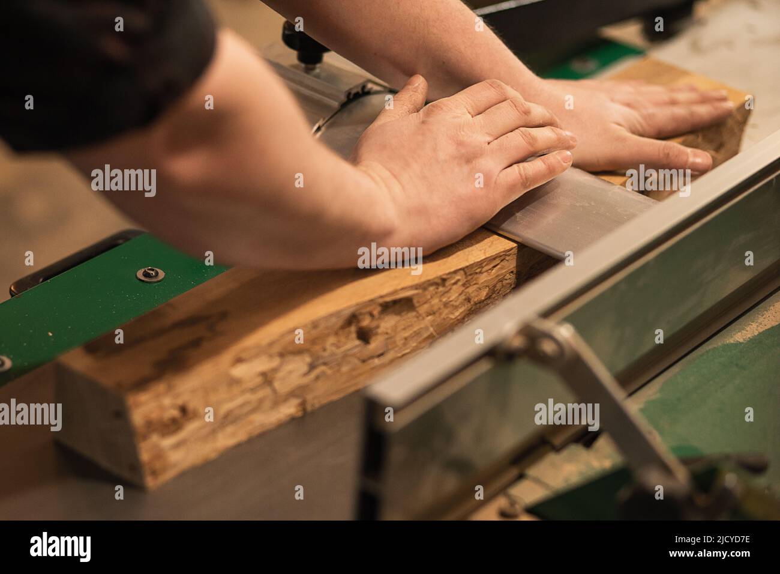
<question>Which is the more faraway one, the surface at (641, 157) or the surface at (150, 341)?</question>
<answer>surface at (641, 157)</answer>
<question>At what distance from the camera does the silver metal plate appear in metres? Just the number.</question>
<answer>1.159</answer>
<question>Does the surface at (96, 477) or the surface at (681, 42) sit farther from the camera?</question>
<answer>surface at (681, 42)</answer>
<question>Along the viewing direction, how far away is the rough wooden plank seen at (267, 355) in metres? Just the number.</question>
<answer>1.021</answer>
